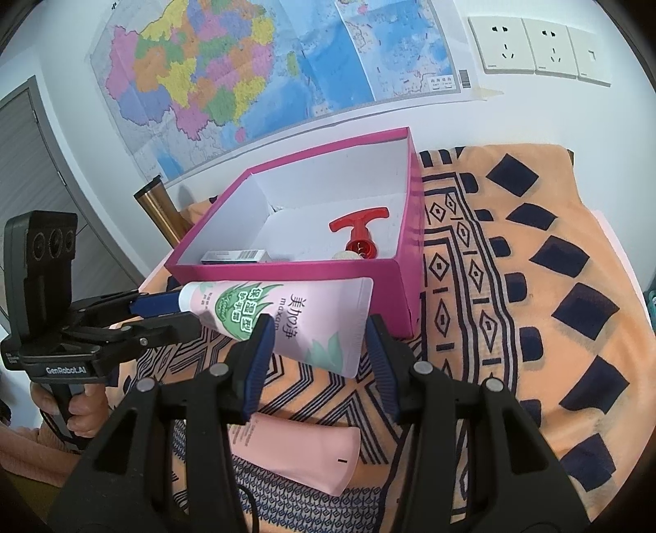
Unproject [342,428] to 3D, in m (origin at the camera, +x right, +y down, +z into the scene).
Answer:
(0.019, 0.133, 0.163)

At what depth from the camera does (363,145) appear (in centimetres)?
32.6

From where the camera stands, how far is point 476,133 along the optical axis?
0.933 ft

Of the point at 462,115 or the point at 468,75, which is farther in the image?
the point at 462,115

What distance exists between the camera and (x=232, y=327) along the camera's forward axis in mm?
145

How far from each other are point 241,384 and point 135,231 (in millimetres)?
1338

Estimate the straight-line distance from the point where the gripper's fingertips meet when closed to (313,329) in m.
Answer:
0.006

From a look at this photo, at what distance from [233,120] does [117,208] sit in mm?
990

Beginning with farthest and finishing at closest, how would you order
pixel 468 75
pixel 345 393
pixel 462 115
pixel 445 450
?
1. pixel 462 115
2. pixel 468 75
3. pixel 345 393
4. pixel 445 450

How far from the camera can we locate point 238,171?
0.52 m

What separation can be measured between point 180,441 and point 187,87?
61.2 cm

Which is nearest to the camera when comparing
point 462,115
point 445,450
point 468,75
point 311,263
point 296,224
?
point 445,450

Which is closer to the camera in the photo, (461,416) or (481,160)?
(461,416)

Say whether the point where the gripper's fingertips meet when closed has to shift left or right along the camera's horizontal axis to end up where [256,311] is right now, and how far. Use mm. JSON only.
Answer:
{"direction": "left", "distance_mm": 36}

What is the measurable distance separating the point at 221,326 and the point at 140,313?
0.09m

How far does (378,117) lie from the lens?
33.7 cm

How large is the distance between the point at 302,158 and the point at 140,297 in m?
0.30

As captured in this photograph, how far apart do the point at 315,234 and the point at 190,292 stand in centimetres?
23.0

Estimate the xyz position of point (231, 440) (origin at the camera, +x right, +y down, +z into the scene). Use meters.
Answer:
(-0.073, 0.153, 0.162)

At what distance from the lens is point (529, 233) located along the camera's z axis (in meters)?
0.22

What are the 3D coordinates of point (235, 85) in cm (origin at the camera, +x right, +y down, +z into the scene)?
(-15.1, -31.7, 36.9)

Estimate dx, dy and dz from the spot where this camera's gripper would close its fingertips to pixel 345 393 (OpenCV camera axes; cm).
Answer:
(2.2, 7.9, 6.3)

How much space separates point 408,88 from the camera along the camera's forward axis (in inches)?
11.20

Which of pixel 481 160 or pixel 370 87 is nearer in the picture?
pixel 481 160

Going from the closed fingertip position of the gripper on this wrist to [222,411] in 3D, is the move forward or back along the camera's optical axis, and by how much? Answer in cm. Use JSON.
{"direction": "back", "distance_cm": 6.7}

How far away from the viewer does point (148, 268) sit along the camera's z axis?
4.342 feet

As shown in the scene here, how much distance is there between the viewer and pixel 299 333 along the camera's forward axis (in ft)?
0.42
